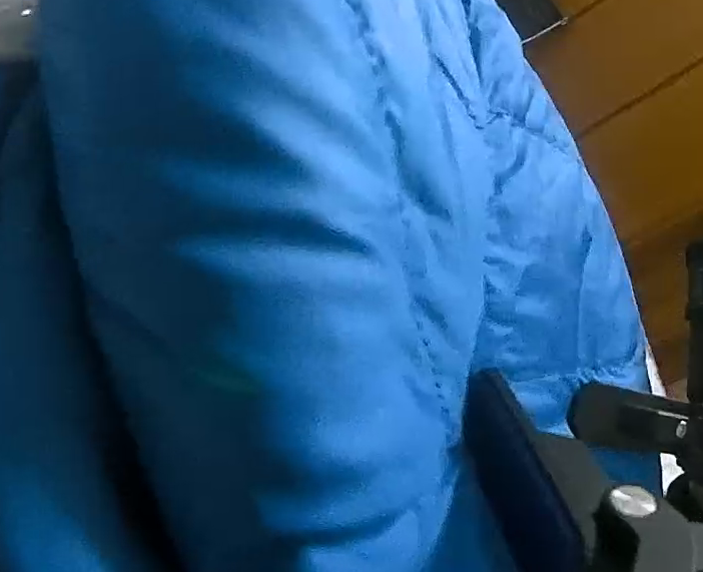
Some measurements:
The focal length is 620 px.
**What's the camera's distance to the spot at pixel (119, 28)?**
It's roughly 5.8 centimeters from the lens.

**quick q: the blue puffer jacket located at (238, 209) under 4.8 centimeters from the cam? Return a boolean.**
false

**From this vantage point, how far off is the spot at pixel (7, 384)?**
The camera is 6.1 centimeters from the spot at pixel (7, 384).

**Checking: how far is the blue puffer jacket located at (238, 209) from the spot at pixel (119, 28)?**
Approximately 2.4 centimeters.

